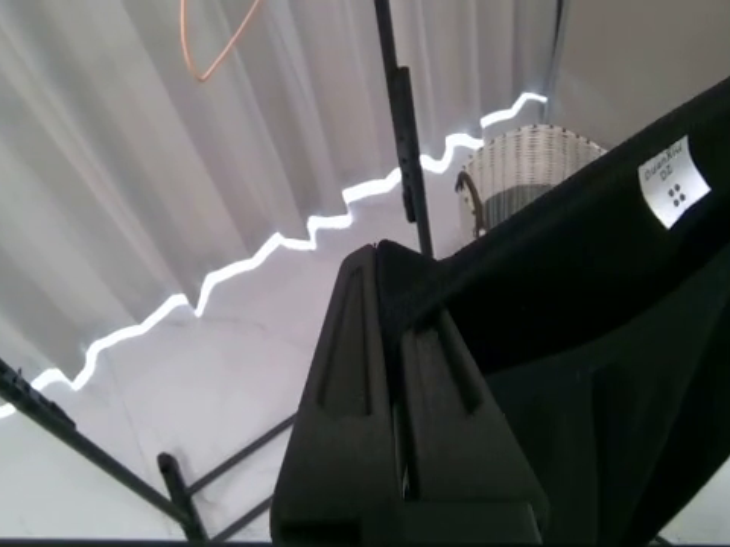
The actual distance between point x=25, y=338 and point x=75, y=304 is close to 16 cm.
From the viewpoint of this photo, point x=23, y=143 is 111 cm away.
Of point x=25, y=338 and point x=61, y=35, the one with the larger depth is point x=25, y=338.
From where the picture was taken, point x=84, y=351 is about 148 cm away.
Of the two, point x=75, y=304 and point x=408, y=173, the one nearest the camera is point x=408, y=173.
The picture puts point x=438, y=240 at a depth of 159 cm.
